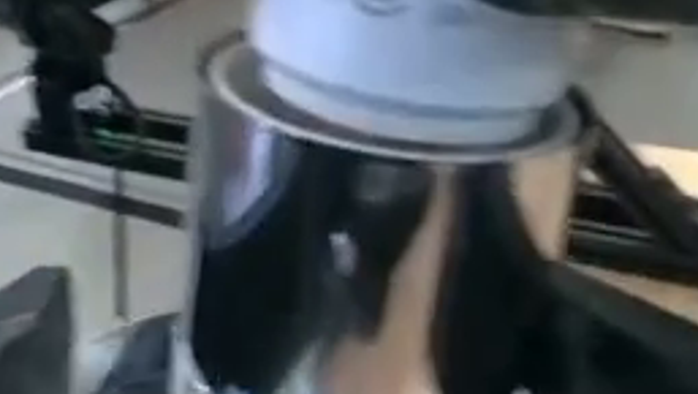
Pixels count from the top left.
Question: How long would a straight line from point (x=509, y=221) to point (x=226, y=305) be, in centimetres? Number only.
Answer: 3

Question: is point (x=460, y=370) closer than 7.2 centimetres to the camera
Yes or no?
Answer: no

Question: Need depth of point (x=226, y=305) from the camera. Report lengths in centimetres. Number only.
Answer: 10

